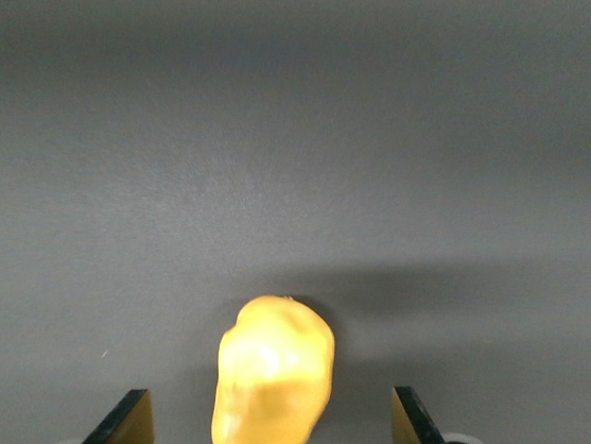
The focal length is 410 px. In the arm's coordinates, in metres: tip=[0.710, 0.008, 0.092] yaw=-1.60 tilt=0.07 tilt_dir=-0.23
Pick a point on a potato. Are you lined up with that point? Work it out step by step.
Potato: pixel (272, 381)
Where the gripper would land: (277, 386)
Error right in the image ≈ -0.003 m
Error up in the image ≈ 0.003 m
Image right, in the arm's axes = (cos(yaw), sin(yaw)) = (cos(-1.60), sin(-1.60)) = (-0.029, -1.000)
Image up, in the arm's axes = (-sin(yaw), cos(yaw)) = (1.000, -0.029)
Move = error right · image right + error up · image up = -0.003 · (-0.029, -1.000) + 0.003 · (1.000, -0.029) = (0.003, 0.003) m
New position = tip + move = (0.710, 0.008) + (0.003, 0.003) = (0.713, 0.011) m
Length of the move = √(0.003² + 0.003²) = 0.004 m
Lined up (within 0.02 m)? 0.004 < 0.02, so yes
